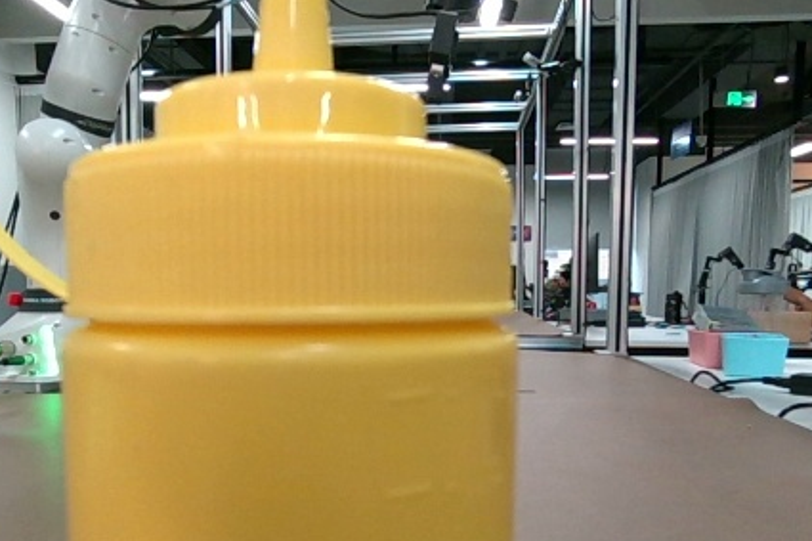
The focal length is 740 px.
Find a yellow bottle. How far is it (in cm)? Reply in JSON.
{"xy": [289, 362], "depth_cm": 7.7}
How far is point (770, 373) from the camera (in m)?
1.343
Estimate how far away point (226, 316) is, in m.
0.078
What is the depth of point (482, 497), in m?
0.090
